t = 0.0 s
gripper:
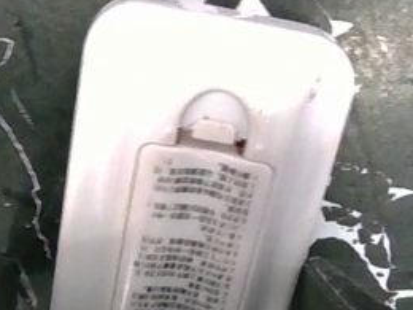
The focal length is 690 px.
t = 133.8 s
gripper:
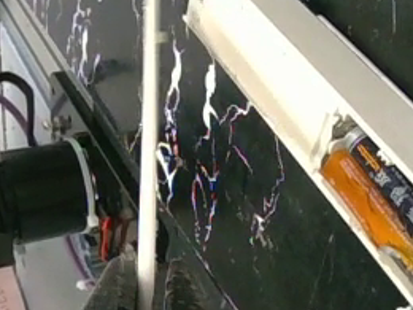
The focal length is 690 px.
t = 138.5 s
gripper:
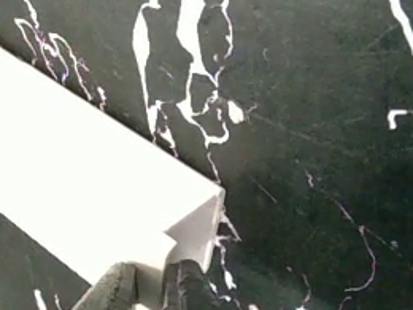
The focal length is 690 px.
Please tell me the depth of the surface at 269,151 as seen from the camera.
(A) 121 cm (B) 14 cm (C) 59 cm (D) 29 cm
(B)
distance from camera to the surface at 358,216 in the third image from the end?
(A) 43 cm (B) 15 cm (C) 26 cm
(B)
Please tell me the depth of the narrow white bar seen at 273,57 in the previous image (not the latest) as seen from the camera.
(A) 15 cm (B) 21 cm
(B)
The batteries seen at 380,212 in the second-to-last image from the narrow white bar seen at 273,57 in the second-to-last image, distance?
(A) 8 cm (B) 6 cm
(B)
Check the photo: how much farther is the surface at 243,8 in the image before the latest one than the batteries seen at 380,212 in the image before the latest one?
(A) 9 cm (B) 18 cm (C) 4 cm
(C)
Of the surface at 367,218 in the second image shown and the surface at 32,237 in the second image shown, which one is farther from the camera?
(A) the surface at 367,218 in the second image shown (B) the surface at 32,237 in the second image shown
(B)
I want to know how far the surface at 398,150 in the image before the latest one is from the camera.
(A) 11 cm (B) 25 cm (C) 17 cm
(C)
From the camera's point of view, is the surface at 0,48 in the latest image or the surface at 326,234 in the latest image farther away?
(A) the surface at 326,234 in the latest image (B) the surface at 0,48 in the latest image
(B)
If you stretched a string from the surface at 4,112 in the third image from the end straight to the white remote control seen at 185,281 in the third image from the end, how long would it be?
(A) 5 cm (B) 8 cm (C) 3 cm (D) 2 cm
(A)
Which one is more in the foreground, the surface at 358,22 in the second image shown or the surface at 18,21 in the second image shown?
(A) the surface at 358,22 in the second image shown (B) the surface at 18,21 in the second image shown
(A)
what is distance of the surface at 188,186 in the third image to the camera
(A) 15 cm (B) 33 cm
(A)
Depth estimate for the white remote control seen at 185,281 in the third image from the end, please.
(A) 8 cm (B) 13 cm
(B)
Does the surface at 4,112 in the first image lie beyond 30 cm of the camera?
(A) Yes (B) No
(B)
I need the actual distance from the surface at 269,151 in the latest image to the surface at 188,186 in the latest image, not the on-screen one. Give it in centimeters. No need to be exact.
2 cm
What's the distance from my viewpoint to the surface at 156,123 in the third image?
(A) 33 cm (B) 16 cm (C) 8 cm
(B)
